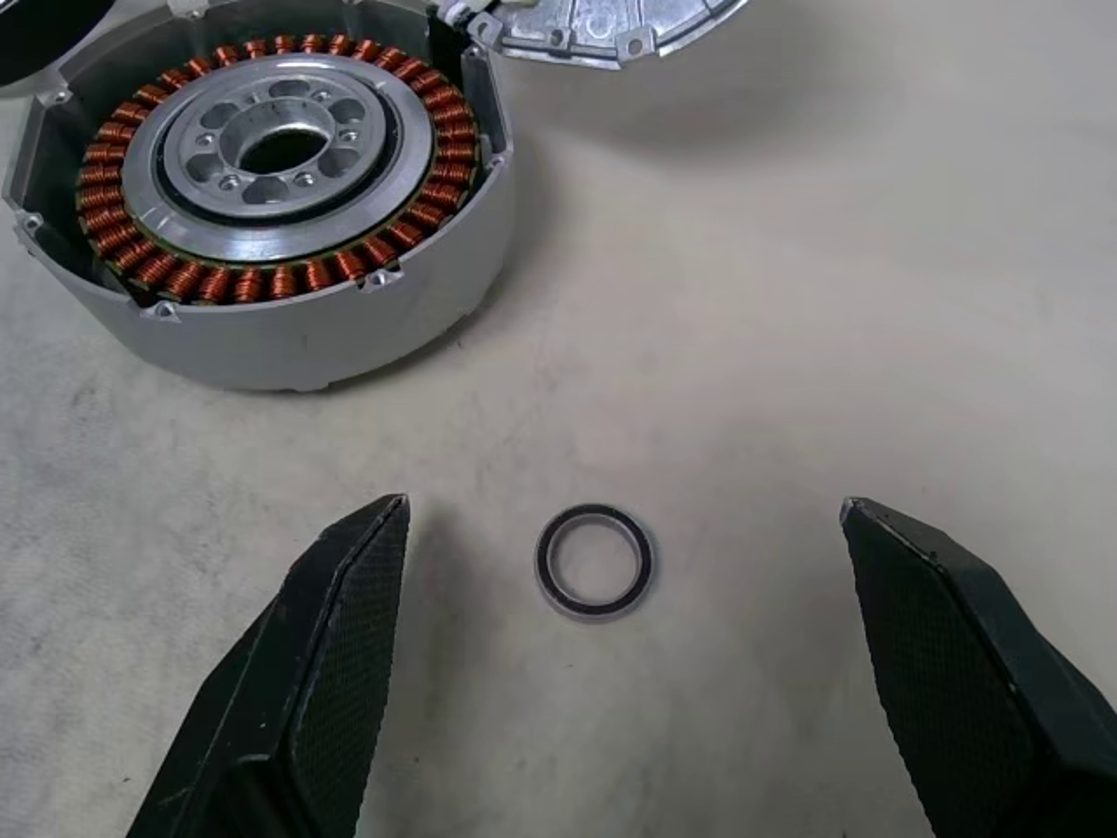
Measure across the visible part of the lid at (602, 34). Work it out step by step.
Actual span ≈ 4.5 cm
Endpoints: (473, 34), (702, 34)
Apparent span = 702 - 473 = 229 px
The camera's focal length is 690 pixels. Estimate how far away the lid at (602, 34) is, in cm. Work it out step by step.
Distance from the camera = focal length × actual span / apparent span = 690 × 4.5 / 229 = 13.6 cm
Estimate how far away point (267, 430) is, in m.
0.125
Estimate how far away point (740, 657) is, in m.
0.107
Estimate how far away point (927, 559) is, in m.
0.079
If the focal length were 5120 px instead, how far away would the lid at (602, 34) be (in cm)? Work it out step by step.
Distance from the camera = focal length × actual span / apparent span = 5120 × 4.5 / 229 = 100.6 cm
